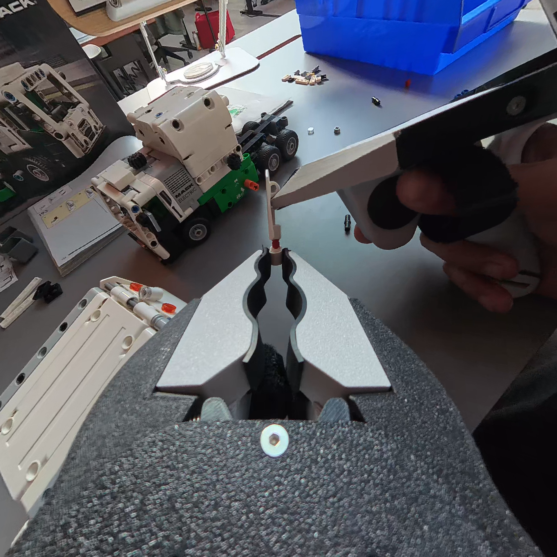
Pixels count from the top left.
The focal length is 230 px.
depth from camera for the spot at (x=268, y=339)
Measure in centimeters.
Answer:
Its depth is about 17.4 centimetres.
The blue bin at (x=407, y=33) and the white panel assembly at (x=60, y=346): which is further from the camera?
Answer:
The blue bin sits farther back.
Order the small grey bush at (x=276, y=257) and the lego truck at (x=193, y=180) by distance to the camera: which is closest?
Answer:
The small grey bush is nearer.
how far away is the small grey bush at (x=276, y=257) from the grey table at (x=376, y=301)
Measure in centimeters.
Answer:
8.7 centimetres or so.
i need the depth for the grey table at (x=376, y=301)
Measure in centimeters.
Answer:
It's 17.2 centimetres away.
